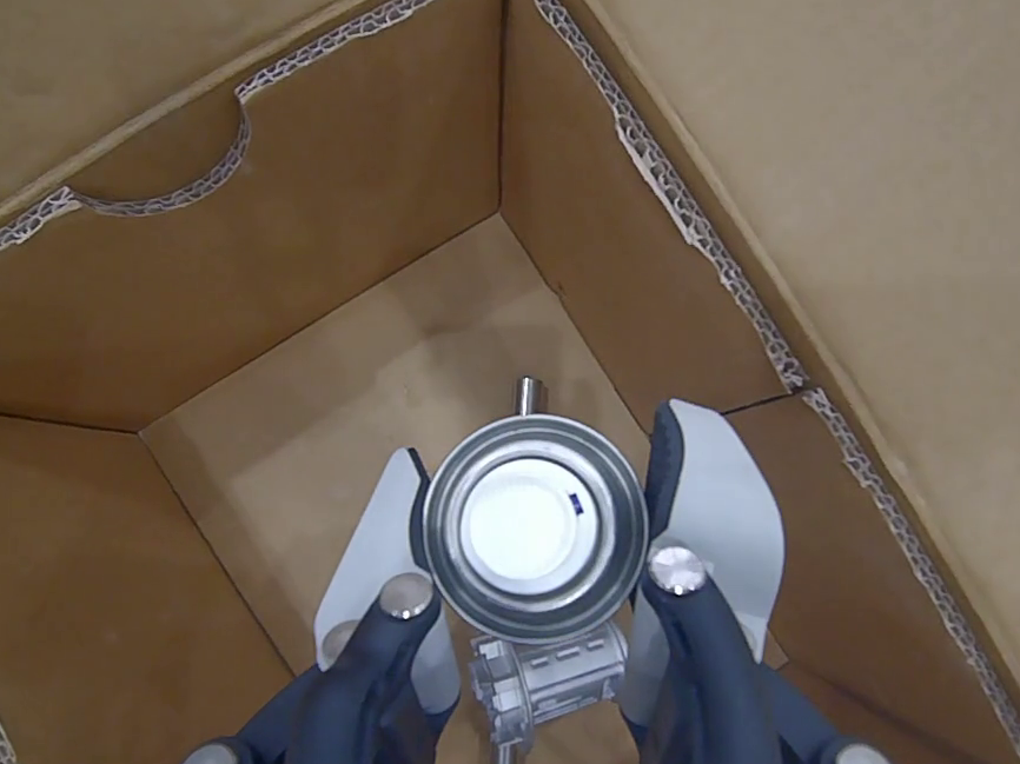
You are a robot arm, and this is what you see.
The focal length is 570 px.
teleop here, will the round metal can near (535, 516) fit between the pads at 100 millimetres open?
Yep.

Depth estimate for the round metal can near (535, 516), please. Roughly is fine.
Its depth is about 104 millimetres.

